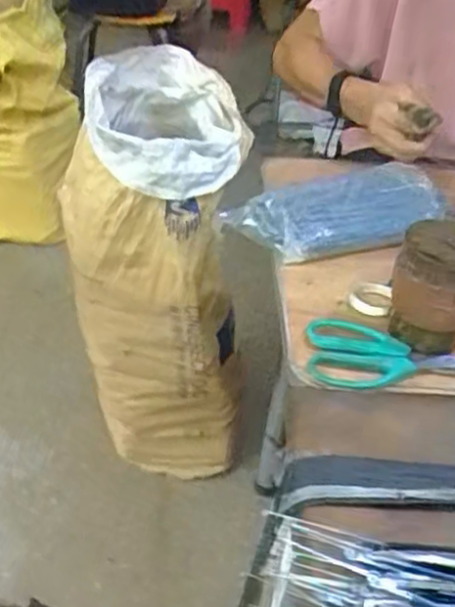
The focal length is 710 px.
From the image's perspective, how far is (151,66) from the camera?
118.1 centimetres

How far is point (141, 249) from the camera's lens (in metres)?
1.009

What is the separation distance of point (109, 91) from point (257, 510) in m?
0.768

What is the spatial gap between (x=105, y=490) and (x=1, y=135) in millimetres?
822

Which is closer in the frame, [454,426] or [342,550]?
[342,550]

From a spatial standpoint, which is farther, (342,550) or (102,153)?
(102,153)

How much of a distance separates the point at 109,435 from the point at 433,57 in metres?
0.883

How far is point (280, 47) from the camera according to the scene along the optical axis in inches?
43.05

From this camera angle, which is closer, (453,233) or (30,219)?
(453,233)

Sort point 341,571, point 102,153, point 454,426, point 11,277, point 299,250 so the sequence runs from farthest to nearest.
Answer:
point 11,277, point 102,153, point 299,250, point 454,426, point 341,571

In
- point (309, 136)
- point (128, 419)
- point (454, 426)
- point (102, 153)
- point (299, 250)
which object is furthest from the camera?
point (309, 136)

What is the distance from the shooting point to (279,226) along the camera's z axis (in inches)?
31.08

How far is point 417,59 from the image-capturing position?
1.230 m

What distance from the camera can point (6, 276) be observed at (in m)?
1.811

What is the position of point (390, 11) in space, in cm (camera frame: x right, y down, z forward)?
(20.7, -37.2, 93.1)

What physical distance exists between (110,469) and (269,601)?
90.6 centimetres

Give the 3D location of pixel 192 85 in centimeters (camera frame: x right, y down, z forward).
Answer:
(-5.7, -35.0, 115.8)

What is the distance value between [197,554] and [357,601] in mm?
771

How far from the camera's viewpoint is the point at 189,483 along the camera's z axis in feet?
4.227

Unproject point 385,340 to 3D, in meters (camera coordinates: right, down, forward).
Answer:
(0.147, 0.035, 0.671)

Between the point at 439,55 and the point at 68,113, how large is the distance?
29.72 inches

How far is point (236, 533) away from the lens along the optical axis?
1197 mm

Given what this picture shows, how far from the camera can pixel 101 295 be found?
1.087 meters
